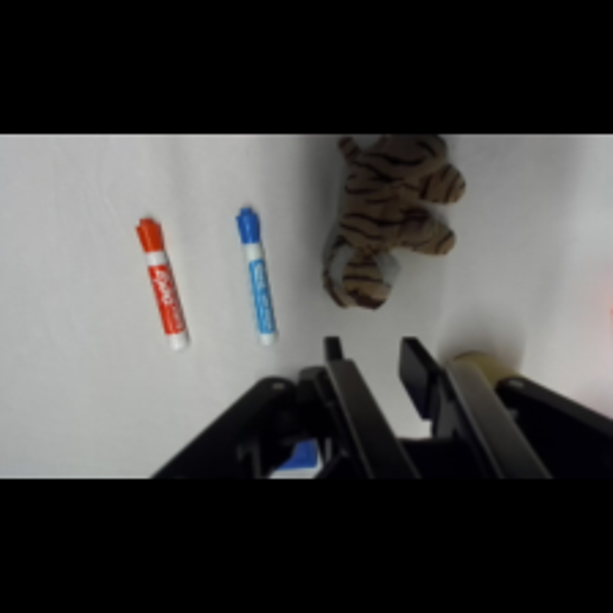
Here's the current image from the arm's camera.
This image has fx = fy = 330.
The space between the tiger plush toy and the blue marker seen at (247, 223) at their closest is 5.4 centimeters.
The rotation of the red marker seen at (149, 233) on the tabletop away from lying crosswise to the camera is 80°.
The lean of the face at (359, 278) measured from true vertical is 84°.
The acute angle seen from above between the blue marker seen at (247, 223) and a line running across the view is 81°.
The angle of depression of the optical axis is 74°.
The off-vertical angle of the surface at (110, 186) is 90°.
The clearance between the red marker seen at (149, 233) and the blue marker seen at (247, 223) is 7.0 centimeters.
